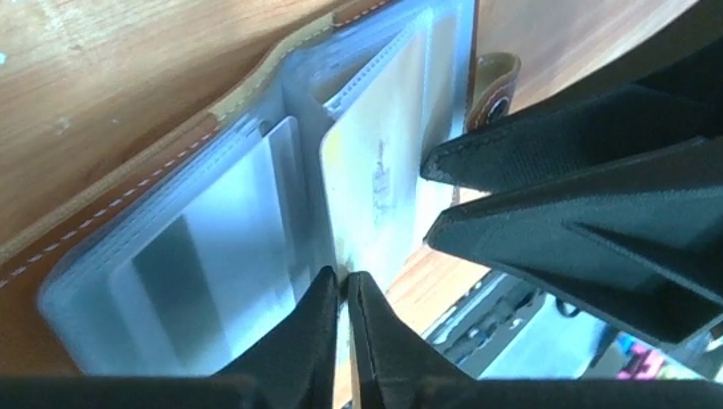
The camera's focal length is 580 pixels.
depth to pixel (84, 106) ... 10.3 cm
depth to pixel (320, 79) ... 12.3 cm
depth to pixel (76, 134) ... 10.4 cm
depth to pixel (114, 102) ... 10.7 cm
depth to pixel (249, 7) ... 11.9 cm
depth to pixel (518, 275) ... 16.5 cm
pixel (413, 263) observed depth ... 24.1 cm
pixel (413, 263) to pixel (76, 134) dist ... 16.0 cm
